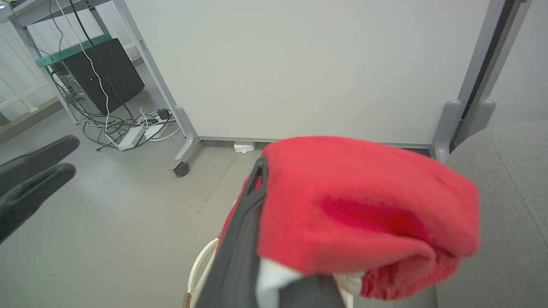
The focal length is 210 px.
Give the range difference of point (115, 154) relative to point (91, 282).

It's 553mm deeper.

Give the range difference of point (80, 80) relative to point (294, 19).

It's 923mm deeper.

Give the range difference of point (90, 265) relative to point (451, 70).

It's 157mm deeper.

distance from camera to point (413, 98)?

It's 582mm away.

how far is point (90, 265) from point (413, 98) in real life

Just about 1144mm.

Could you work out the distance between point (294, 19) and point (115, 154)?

Around 1197mm.

